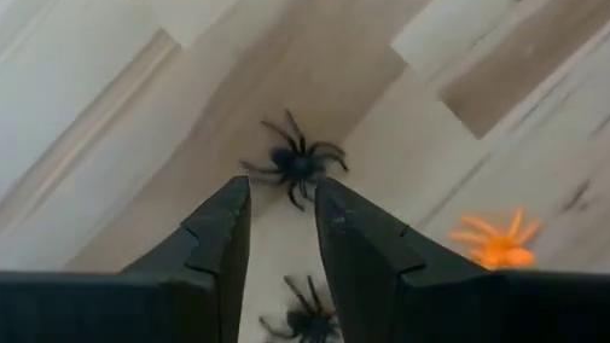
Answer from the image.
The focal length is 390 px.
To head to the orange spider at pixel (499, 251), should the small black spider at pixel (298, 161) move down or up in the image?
down

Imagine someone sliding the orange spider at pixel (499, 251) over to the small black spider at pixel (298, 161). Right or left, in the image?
left

